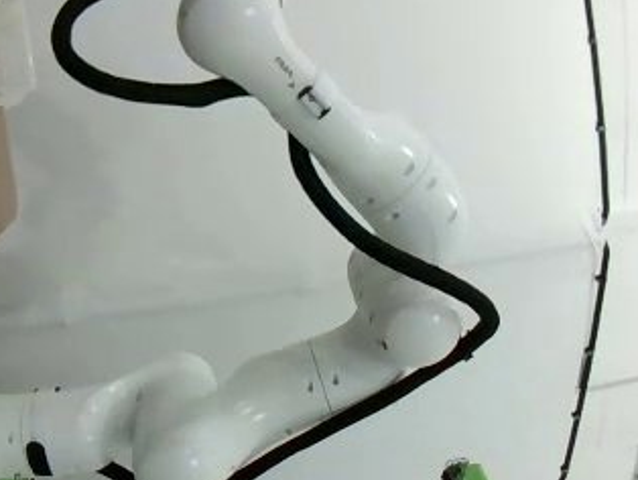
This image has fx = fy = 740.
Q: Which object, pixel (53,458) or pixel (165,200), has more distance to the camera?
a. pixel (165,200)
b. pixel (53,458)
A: a.
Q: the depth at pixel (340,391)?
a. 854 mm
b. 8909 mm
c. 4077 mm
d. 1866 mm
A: a.
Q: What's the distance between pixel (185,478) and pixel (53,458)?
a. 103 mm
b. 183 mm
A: b.
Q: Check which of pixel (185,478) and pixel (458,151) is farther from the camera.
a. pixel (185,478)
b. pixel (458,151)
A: b.
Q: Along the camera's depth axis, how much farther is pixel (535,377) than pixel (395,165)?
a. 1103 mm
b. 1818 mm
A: a.
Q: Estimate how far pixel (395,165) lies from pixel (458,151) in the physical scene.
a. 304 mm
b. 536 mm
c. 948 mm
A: c.
